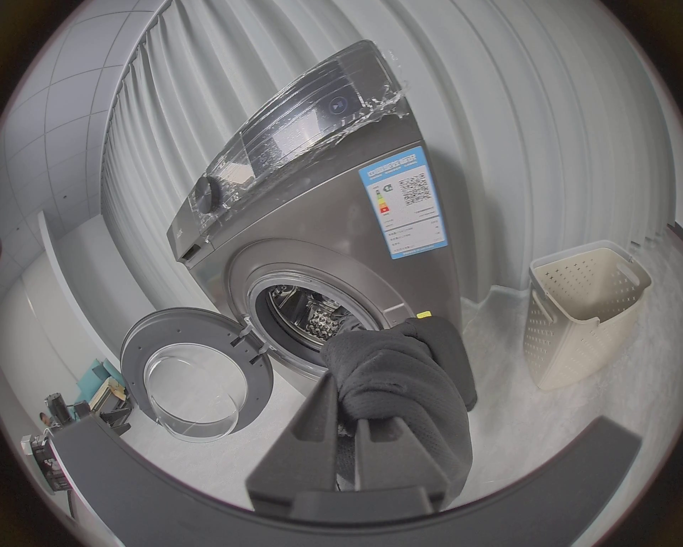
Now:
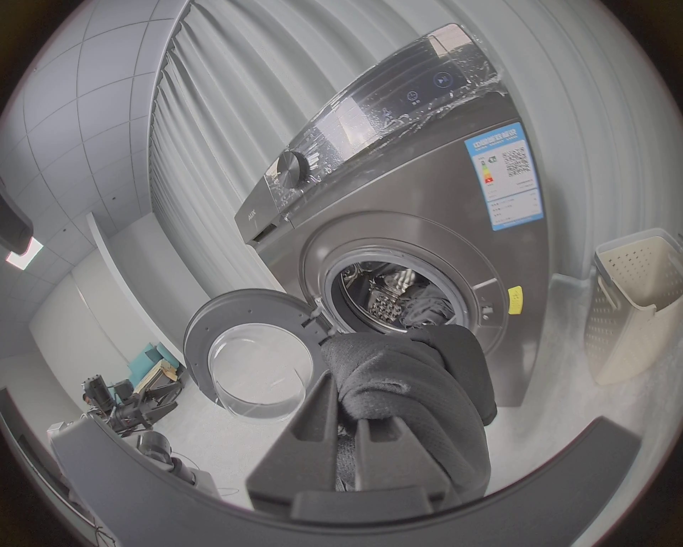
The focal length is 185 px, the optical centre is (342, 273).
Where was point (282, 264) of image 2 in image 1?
[211, 283]
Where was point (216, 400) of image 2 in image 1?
[156, 419]
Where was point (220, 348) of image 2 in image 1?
[153, 367]
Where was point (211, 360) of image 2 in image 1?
[146, 379]
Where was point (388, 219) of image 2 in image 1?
[294, 246]
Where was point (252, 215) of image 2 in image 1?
[179, 233]
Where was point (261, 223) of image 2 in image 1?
[187, 243]
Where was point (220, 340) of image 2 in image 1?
[153, 359]
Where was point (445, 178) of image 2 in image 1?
[341, 208]
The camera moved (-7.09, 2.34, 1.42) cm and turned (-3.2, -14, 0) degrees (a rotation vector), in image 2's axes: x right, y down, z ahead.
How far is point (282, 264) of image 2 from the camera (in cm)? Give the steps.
In image 1: (211, 283)
Lens distortion: too large to triangulate
Depth by eye ≈ 45.5 cm
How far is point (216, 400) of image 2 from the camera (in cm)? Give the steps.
In image 1: (156, 419)
Lens distortion: too large to triangulate
Depth by eye ≈ 42.8 cm
